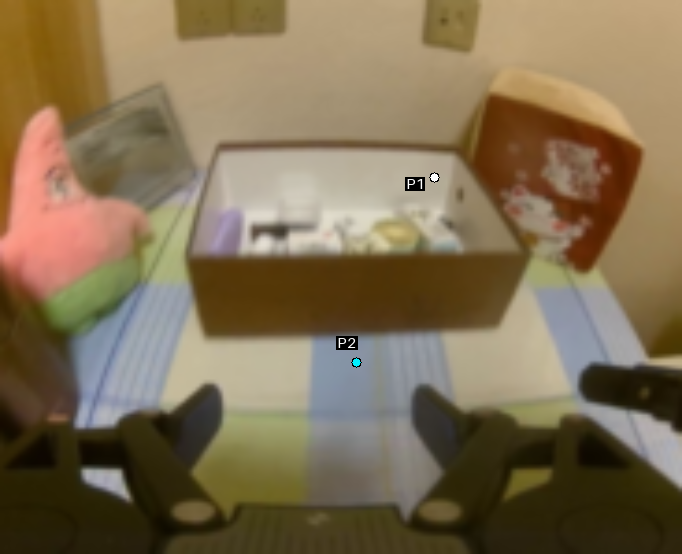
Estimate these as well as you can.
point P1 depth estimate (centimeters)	61.4
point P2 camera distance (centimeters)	43.7
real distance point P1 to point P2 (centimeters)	32.4
